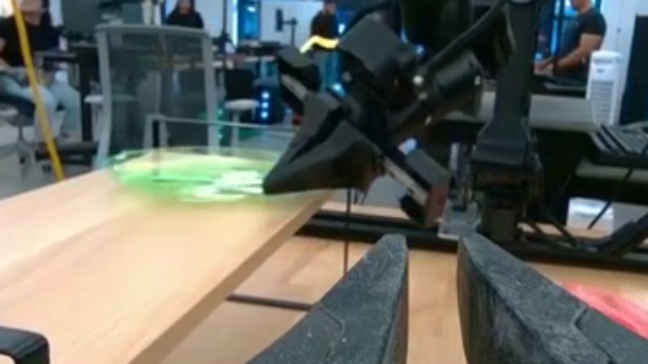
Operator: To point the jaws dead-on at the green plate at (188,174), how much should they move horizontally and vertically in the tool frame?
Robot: Left 17.7 centimeters and down 11.6 centimeters.
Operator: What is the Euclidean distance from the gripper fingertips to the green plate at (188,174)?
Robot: About 41.8 centimeters.
